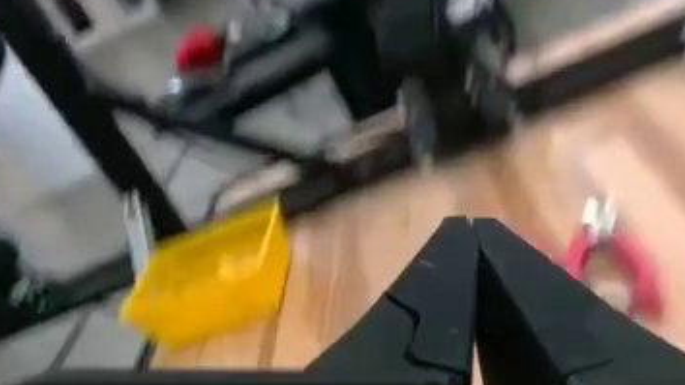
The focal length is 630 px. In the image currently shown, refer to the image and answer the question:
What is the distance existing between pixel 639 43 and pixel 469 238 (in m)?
0.685

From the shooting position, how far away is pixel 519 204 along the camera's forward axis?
1.838 ft

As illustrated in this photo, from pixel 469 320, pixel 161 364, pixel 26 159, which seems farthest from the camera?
pixel 26 159

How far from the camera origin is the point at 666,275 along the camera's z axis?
16.22 inches

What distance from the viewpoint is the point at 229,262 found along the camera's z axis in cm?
68.8

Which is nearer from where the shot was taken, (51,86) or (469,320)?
(469,320)

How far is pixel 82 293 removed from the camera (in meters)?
0.819

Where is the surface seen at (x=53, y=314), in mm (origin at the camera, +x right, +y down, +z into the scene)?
(-349, 146, 824)

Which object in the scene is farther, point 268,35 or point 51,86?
point 268,35

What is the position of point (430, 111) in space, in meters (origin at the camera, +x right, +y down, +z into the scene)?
(0.100, -0.091, 0.693)

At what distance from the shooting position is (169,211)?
2.458ft

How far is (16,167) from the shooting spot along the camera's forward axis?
4232 millimetres

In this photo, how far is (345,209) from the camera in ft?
2.335

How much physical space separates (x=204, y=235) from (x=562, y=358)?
0.649m

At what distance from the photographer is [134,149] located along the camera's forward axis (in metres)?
0.710

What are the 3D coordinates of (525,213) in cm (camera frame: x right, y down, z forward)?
(16.2, 1.9, 54.5)

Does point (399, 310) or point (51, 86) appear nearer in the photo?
point (399, 310)

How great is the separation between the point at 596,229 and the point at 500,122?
234 millimetres

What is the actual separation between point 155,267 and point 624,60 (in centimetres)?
55.0

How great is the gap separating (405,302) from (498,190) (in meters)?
0.542

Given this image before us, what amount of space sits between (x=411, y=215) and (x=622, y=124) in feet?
0.743

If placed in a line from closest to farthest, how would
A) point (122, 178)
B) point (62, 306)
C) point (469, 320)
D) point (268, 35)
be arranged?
point (469, 320) → point (122, 178) → point (62, 306) → point (268, 35)

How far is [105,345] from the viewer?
2.573m
